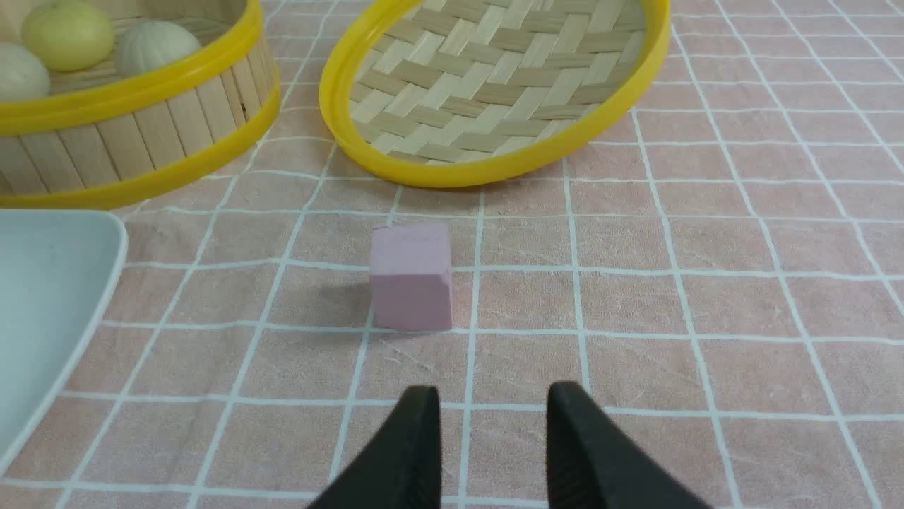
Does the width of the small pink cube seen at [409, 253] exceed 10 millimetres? Yes
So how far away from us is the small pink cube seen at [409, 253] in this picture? 27.4 centimetres
